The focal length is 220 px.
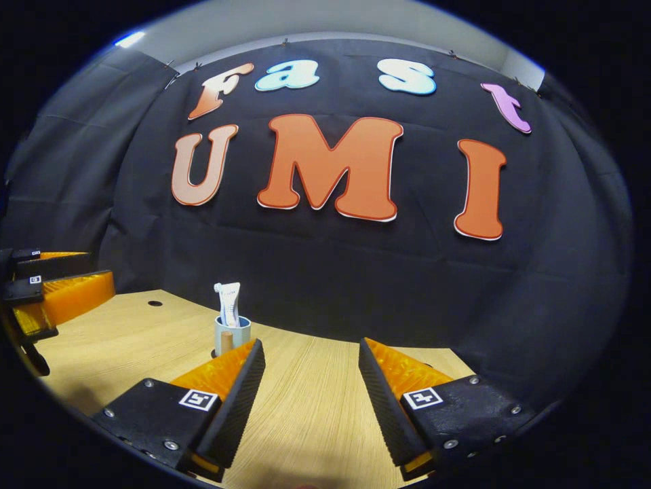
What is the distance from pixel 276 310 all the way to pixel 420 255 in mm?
430

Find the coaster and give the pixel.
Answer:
(214, 354)

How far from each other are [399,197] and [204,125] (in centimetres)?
68.1

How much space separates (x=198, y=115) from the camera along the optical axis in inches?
22.05

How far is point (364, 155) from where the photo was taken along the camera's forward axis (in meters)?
0.50

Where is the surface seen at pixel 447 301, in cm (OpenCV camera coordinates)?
(33.1, 16.8, 50.2)

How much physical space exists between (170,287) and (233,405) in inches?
32.23

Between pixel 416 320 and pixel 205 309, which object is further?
pixel 205 309

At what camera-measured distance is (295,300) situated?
57.9 cm

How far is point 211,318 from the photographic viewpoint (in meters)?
0.57

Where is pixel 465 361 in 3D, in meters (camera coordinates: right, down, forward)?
(0.455, 0.408, 0.482)

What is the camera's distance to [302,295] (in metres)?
0.57

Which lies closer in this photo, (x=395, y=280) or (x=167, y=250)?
(x=395, y=280)

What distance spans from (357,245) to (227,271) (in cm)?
39.3

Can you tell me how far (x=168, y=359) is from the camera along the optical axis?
301 mm

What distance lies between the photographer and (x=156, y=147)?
55.2 cm

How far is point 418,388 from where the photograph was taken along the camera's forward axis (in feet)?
0.24

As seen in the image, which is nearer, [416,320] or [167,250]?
[416,320]
